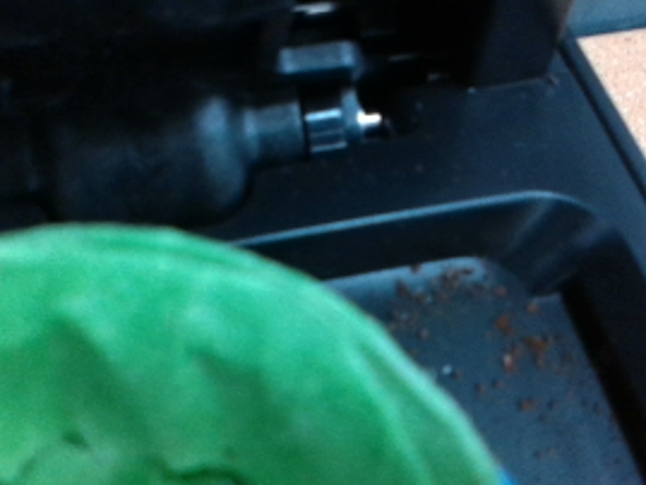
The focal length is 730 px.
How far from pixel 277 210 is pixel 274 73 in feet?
0.051

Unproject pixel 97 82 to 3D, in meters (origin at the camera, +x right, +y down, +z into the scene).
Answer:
(-0.023, -0.017, 0.077)

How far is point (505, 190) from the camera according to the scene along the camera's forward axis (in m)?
0.088

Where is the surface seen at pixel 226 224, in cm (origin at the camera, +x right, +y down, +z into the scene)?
(-1.1, -0.2, 8.4)

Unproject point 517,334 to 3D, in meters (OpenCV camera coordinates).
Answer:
(0.023, 0.011, 0.088)

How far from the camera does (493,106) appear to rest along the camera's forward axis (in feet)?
0.311

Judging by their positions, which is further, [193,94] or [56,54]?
[193,94]

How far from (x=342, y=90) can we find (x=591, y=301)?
0.039 meters

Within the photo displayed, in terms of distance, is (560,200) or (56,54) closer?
(56,54)

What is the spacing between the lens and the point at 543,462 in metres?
0.080

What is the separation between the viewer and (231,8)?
0.200 ft

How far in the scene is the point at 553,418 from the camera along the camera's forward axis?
0.083m

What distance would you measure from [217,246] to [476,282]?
3.2cm

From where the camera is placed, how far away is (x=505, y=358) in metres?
0.086

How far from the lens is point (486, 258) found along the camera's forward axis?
93mm

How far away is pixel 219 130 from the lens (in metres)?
0.085

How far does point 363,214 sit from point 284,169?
1.1cm

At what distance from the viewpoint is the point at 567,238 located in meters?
0.088

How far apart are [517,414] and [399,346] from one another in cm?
1.5

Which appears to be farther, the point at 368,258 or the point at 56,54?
the point at 368,258
